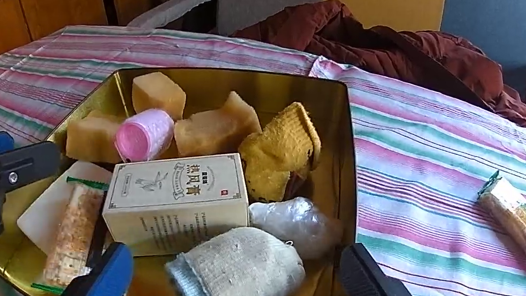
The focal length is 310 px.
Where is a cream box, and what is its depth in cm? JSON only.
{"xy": [177, 201], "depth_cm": 19.2}
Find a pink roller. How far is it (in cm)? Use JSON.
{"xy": [145, 133], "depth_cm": 23.9}
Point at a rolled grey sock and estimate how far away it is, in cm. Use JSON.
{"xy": [237, 273], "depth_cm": 16.3}
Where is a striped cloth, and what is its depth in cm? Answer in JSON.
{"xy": [436, 131], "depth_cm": 32.0}
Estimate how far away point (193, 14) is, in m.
1.043
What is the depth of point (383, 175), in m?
0.275
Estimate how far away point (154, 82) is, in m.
0.311
